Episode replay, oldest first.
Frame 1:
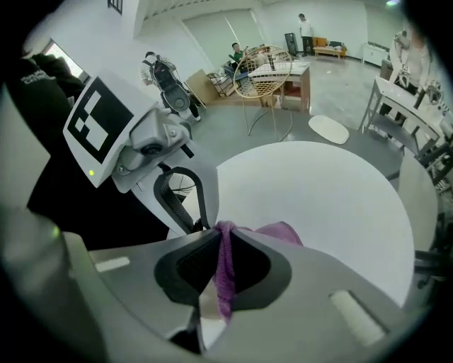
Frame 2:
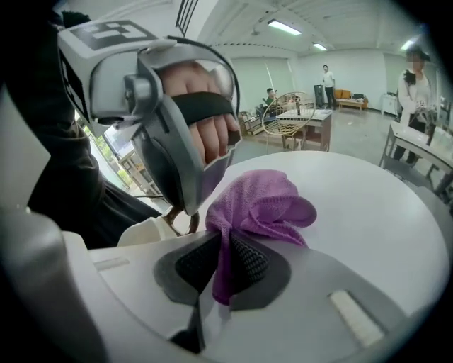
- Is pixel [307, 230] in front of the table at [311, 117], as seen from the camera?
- yes
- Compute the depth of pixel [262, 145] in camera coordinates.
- ~1.815 meters
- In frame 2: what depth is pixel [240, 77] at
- ~2.388 meters
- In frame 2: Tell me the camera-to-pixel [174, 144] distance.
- ~0.064 meters
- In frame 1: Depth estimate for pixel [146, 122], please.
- ~0.063 meters
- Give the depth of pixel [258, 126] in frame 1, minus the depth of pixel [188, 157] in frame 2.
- 1.117 meters
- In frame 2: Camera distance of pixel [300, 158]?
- ~0.199 meters
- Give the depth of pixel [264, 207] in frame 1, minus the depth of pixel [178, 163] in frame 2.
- 0.095 meters
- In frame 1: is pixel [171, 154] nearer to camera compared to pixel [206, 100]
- yes
